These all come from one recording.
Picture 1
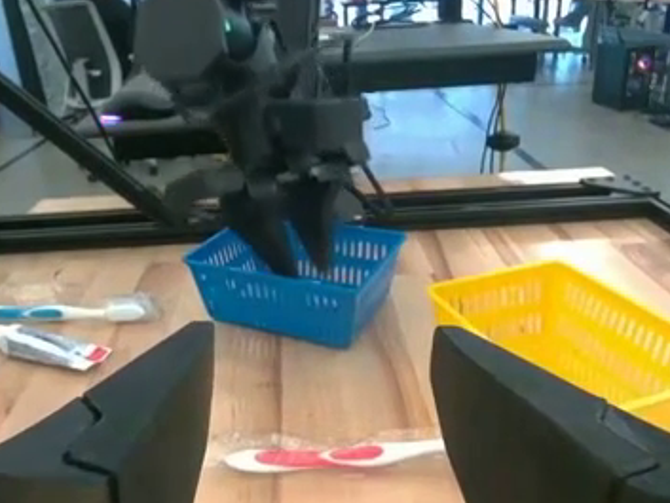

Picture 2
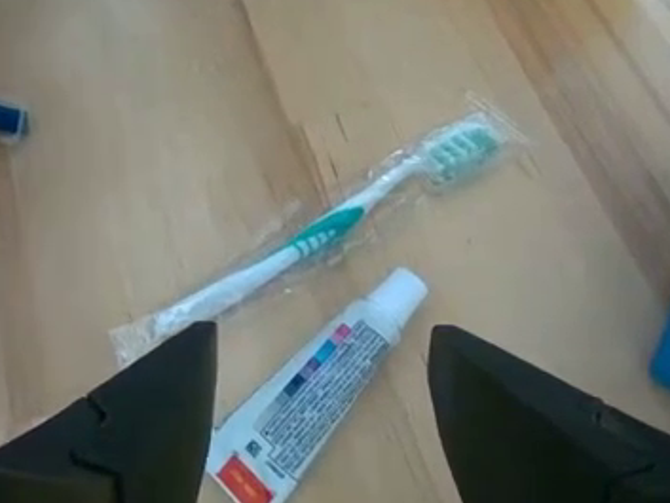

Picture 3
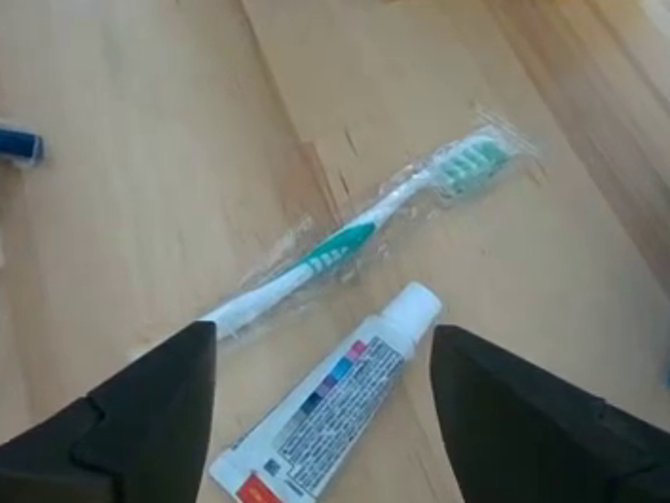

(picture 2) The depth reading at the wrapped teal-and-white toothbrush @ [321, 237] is 247 millimeters.
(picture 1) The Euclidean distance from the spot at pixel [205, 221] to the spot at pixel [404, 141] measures 2857 millimeters.
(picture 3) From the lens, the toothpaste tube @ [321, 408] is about 215 millimeters away.
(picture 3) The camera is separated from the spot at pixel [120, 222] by 259 millimeters.
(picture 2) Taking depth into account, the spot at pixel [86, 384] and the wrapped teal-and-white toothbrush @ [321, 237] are 106 millimeters apart.
